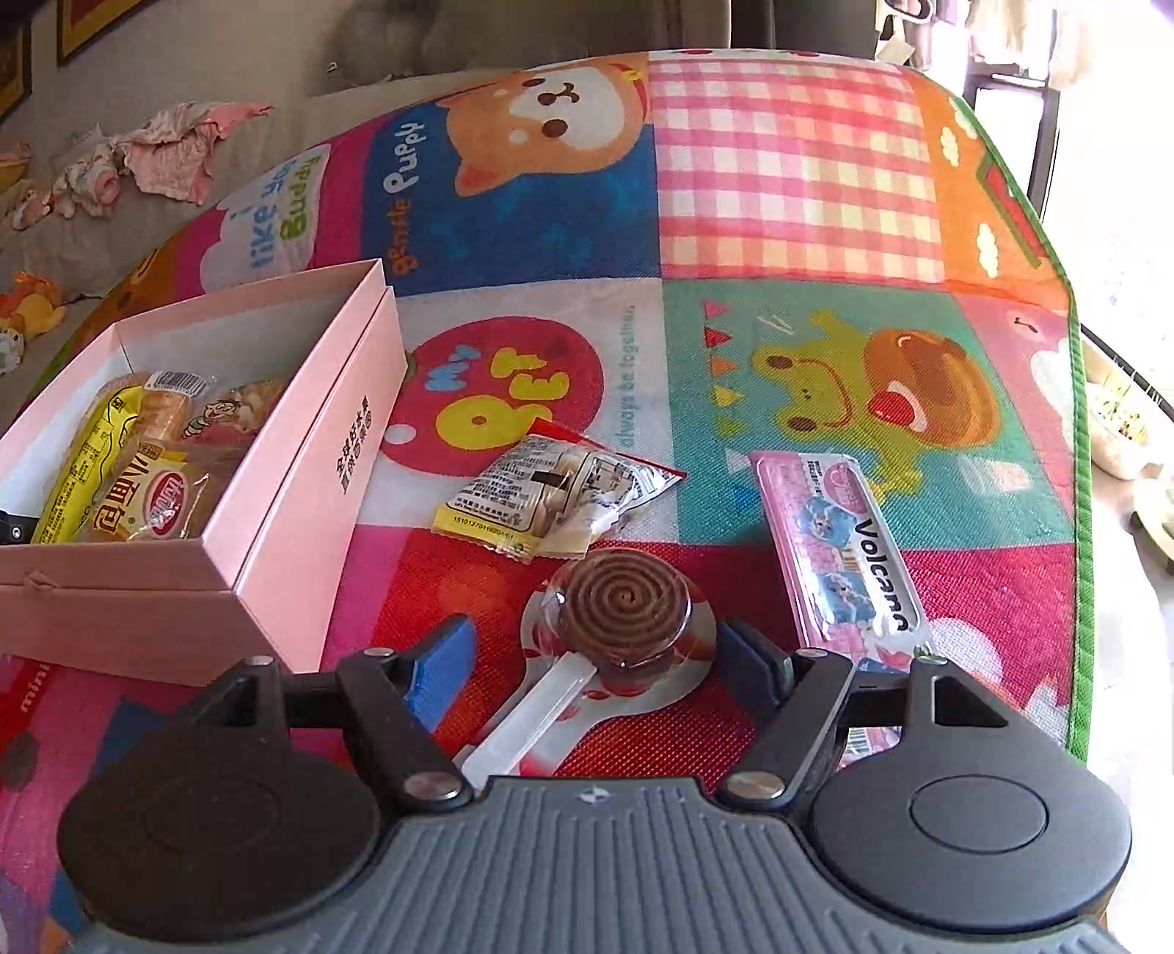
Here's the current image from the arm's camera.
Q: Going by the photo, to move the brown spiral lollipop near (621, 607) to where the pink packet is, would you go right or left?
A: right
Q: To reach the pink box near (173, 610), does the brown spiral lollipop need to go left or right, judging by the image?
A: left
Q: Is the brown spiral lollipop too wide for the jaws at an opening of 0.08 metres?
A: No.
